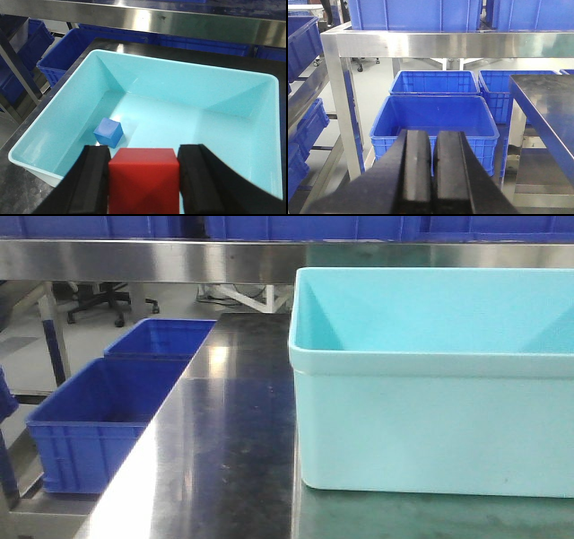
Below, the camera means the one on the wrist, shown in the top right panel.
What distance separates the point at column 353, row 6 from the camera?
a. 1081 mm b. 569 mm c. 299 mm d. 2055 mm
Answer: b
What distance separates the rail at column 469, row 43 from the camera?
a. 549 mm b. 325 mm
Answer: a
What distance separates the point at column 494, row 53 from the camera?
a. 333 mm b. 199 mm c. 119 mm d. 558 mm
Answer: d
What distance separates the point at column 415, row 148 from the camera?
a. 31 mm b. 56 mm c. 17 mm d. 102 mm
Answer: d
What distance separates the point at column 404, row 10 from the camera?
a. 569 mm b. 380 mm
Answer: a
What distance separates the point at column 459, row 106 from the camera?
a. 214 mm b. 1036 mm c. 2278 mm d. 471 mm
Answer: b
